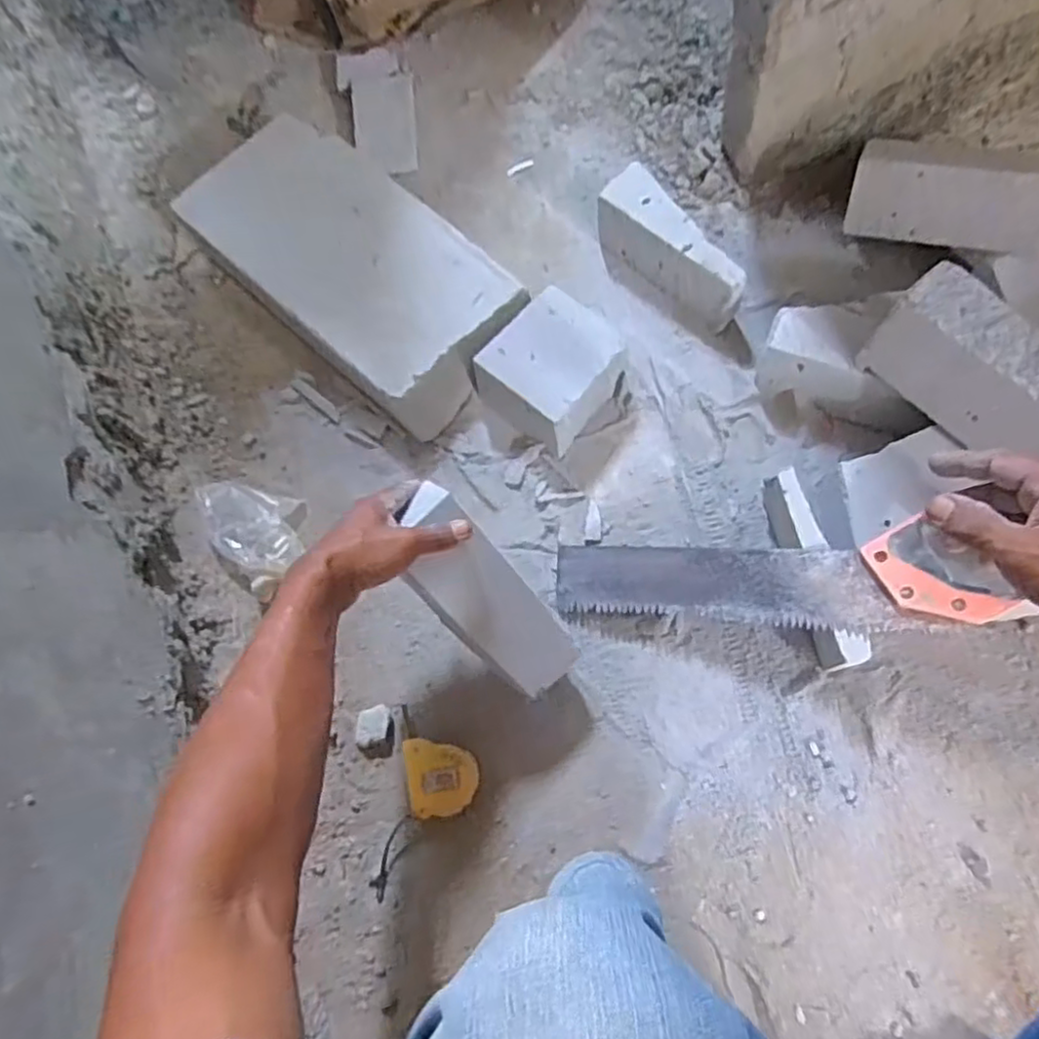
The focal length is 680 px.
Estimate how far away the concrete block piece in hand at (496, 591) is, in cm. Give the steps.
Opposite edges: (403, 508), (554, 684)
Physical size ~ 20.4 cm
Size in the image = sqrt((554 - 403)**2 + (684 - 508)**2) = 232 px
Distance from the camera = focal length * physical size / size in the image = 680 * 20.4 / 232 = 59.8 cm
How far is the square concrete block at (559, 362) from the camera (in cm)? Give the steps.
Opposite edges: (597, 313), (506, 422)
Physical size ~ 15.6 cm
Size in the image = sqrt((597 - 506)**2 + (422 - 313)**2) = 142 px
Distance from the camera = focal length * physical size / size in the image = 680 * 15.6 / 142 = 74.7 cm
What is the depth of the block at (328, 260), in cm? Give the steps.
Opposite edges: (210, 168), (468, 400)
Physical size ~ 40.2 cm
Size in the image = sqrt((468 - 210)**2 + (400 - 168)**2) = 347 px
Distance from the camera = focal length * physical size / size in the image = 680 * 40.2 / 347 = 78.8 cm
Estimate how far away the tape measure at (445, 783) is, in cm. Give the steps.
Opposite edges: (424, 738), (424, 820)
Physical size ~ 8.0 cm
Size in the image = 820 - 738 = 82 px
Distance from the camera = focal length * physical size / size in the image = 680 * 8.0 / 82 = 66.3 cm
